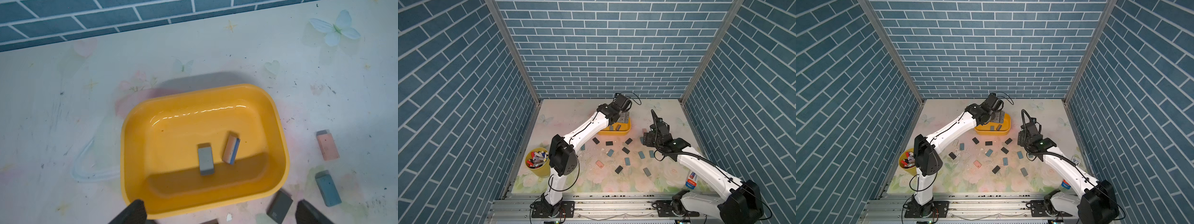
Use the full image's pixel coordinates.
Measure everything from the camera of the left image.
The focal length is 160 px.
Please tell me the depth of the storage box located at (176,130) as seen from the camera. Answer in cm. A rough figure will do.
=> 30
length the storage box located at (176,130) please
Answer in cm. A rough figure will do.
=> 24
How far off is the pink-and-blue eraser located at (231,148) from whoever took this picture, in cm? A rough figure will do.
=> 28
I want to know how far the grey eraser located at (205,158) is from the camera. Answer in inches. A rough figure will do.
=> 11
